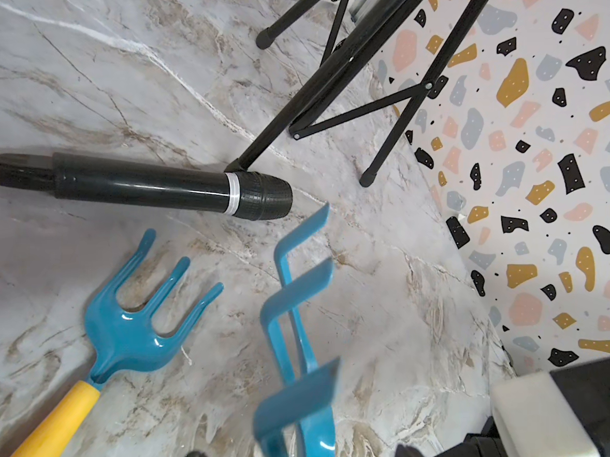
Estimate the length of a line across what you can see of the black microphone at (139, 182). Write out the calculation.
Physical span ≈ 3.2 cm
Edges: (137, 204), (141, 163)
Apparent span = √((141 − 137)² + (204 − 163)²) = 41 px
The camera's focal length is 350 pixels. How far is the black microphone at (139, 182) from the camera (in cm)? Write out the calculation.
Depth = focal length × physical span / apparent span = 350 × 3.2 / 41 = 27.3 cm
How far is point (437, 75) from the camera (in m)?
0.351
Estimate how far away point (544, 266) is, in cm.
59.5
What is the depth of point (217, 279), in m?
0.324
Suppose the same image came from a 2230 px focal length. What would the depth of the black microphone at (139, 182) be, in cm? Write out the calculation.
Depth = focal length × physical span / apparent span = 2230 × 3.2 / 41 = 174.0 cm
